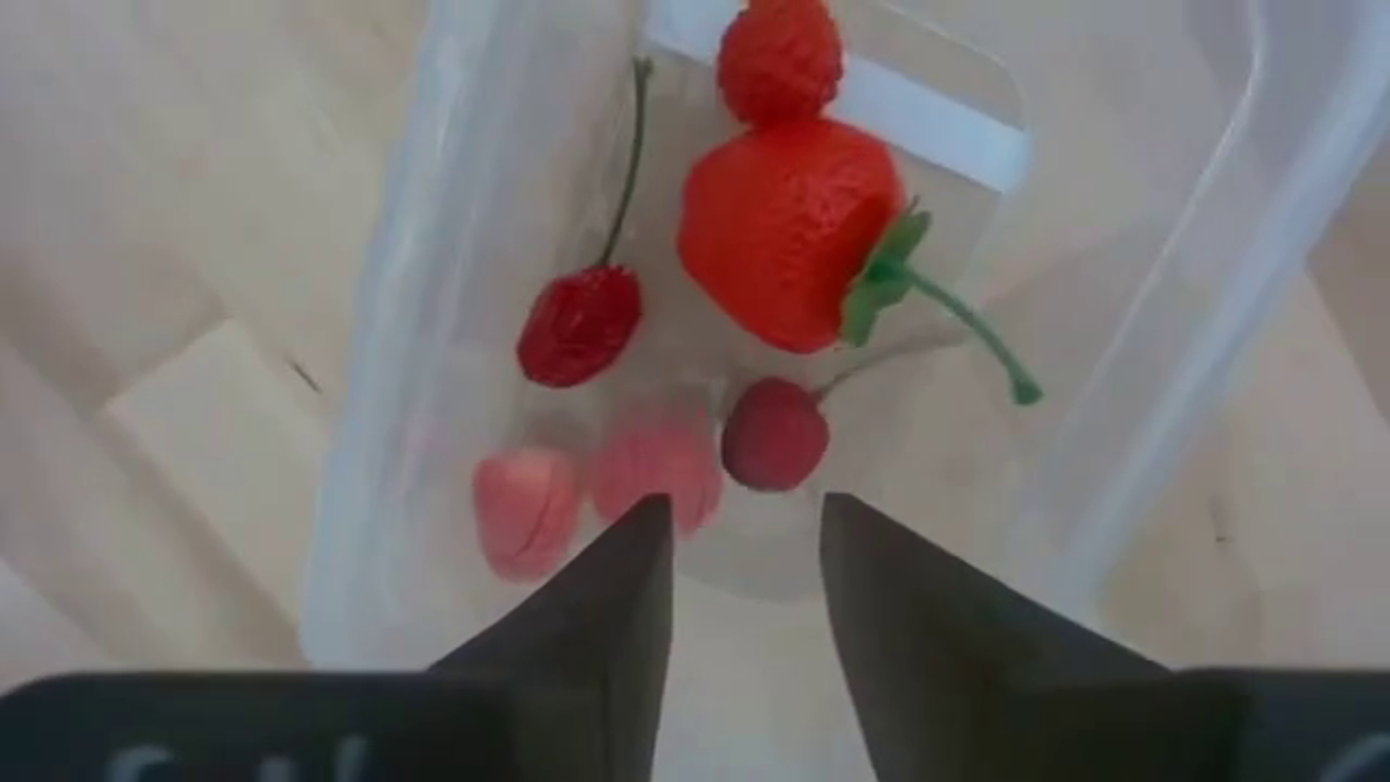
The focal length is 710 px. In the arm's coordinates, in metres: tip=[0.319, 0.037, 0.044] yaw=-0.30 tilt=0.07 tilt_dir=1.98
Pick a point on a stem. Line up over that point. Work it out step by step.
Stem: at (628, 179)
Spot straight below the gripper: (749, 419)
Gap right in the picture: about -0.026 m
Gap up in the picture: about 0.049 m
Picture right, in the arm's axes = (cos(yaw), sin(yaw)) = (cos(-0.30), sin(-0.30)) = (0.955, -0.296)
Picture up, in the arm's axes = (-sin(yaw), cos(yaw)) = (0.296, 0.955)
Move = gap right * picture right + gap up * picture up = -0.026 * (0.955, -0.296) + 0.049 * (0.296, 0.955) = (-0.010, 0.054) m
New position = tip + move = (0.319, 0.037) + (-0.010, 0.054) = (0.309, 0.091) m
Distance to move = sqrt((-0.010)^2 + 0.054^2) = 0.055 m
Lined up before moving (within 0.02 m)? 0.055 >= 0.02, so no
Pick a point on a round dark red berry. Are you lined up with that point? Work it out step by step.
Round dark red berry: at (774, 435)
Spot straight below the gripper: (749, 419)
Gap right in the picture: about 0.006 m
Gap up in the picture: about -0.002 m
Picture right, in the arm's axes = (cos(yaw), sin(yaw)) = (cos(-0.30), sin(-0.30)) = (0.955, -0.296)
Picture up, in the arm's axes = (-sin(yaw), cos(yaw)) = (0.296, 0.955)
Move = gap right * picture right + gap up * picture up = 0.006 * (0.955, -0.296) + (-0.002) * (0.296, 0.955) = (0.005, -0.004) m
New position = tip + move = (0.319, 0.037) + (0.005, -0.004) = (0.324, 0.033) m
Distance to move = sqrt(0.005^2 + (-0.004)^2) = 0.006 m
Lined up (within 0.02 m)? 0.006 < 0.02, so yes
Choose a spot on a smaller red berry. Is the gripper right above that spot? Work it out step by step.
Smaller red berry: at (776, 57)
Spot straight below the gripper: (749, 419)
Gap right in the picture: about 0.002 m
Gap up in the picture: about 0.070 m
Picture right, in the arm's axes = (cos(yaw), sin(yaw)) = (cos(-0.30), sin(-0.30)) = (0.955, -0.296)
Picture up, in the arm's axes = (-sin(yaw), cos(yaw)) = (0.296, 0.955)
Move = gap right * picture right + gap up * picture up = 0.002 * (0.955, -0.296) + 0.070 * (0.296, 0.955) = (0.023, 0.066) m
New position = tip + move = (0.319, 0.037) + (0.023, 0.066) = (0.342, 0.103) m
Distance to move = sqrt(0.023^2 + 0.066^2) = 0.070 m
Lined up (within 0.02 m)? 0.070 >= 0.02, so no
